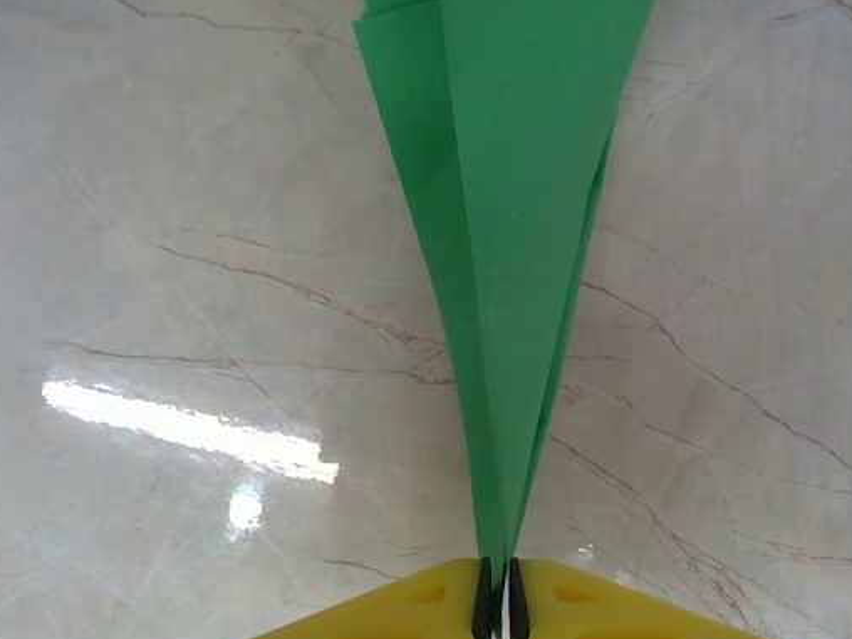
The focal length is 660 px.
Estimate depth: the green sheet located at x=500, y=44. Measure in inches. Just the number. 3.4
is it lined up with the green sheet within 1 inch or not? Nope
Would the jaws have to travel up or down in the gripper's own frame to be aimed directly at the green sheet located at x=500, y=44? up
